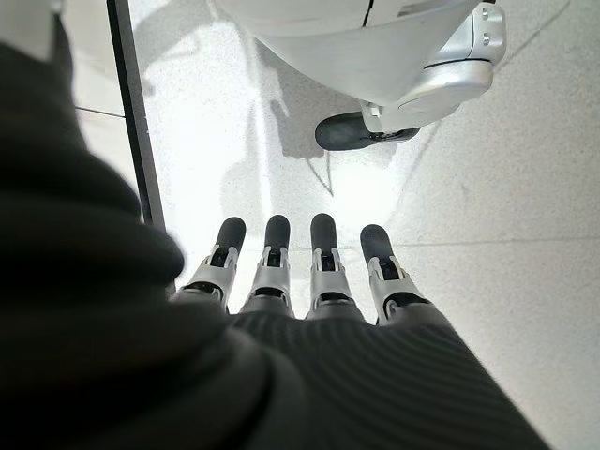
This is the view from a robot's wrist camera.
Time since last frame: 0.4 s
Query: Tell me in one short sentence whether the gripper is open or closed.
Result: The gripper is open, with its fingers extended and nothing held between them.
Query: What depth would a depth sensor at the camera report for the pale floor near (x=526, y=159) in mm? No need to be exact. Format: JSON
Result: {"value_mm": 480}
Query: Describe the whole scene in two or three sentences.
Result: A robotic hand with four silver, black-tipped fingers reaches over a pale, speckled surface. Another black-tipped digit joined to a smooth white and silver body extends in from the top, and a dark ribbed shape fills the left side. Bright light glares off the surface between them.
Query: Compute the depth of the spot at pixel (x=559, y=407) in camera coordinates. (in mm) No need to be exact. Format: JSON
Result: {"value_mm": 546}
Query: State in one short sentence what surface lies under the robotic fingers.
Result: A pale, speckled surface lies under the robotic fingers.
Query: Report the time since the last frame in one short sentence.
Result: The time since the last frame is 0.4 s.
